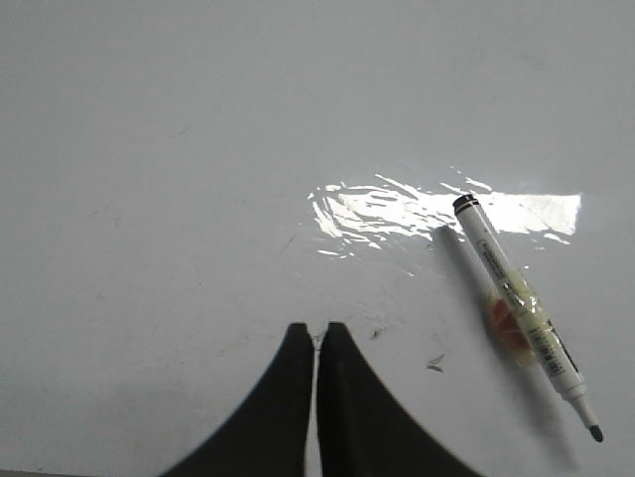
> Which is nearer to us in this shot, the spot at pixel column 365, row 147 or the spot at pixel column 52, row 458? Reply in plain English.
The spot at pixel column 52, row 458 is nearer the lens.
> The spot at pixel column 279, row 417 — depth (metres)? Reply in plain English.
0.074 metres from the camera.
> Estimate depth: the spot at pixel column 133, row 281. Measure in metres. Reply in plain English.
It's 0.262 metres away.
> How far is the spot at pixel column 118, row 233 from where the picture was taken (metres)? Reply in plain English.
Somewhere near 0.274 metres.
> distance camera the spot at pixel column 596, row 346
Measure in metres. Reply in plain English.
The depth is 0.264 metres.
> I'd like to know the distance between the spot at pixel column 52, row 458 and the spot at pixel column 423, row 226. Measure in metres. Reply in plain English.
About 0.221 metres apart.
